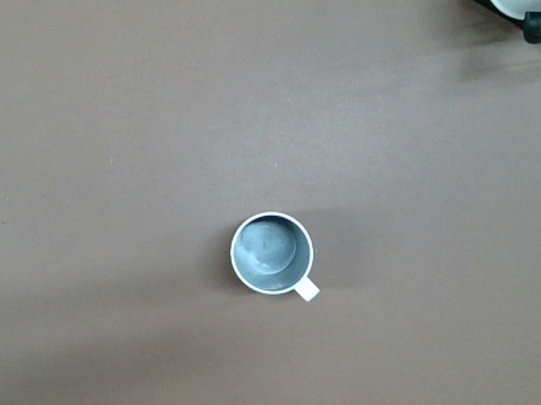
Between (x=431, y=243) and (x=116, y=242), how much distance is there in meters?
0.372

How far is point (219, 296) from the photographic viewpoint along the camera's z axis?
0.601 meters

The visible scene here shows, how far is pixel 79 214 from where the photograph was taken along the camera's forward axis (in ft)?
1.931

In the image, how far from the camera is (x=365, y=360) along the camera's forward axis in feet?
2.014

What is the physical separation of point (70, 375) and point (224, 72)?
40.8 cm

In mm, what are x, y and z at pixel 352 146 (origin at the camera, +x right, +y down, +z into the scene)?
(93, -64, 608)

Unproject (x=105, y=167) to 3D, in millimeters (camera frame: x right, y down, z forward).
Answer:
(-194, -41, 590)

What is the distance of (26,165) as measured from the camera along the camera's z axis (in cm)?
58.3

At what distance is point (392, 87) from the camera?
0.610m

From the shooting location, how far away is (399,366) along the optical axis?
2.023 ft

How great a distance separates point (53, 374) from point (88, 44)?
399mm

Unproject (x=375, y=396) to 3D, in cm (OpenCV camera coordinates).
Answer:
(12.7, 23.5, 61.6)

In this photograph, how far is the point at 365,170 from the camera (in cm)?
61.0

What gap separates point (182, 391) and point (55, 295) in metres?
0.193

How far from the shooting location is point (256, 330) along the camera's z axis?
60.5cm

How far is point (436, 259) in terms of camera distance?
24.30 inches

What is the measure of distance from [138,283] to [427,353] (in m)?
0.355

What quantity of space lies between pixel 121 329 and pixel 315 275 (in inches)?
9.52
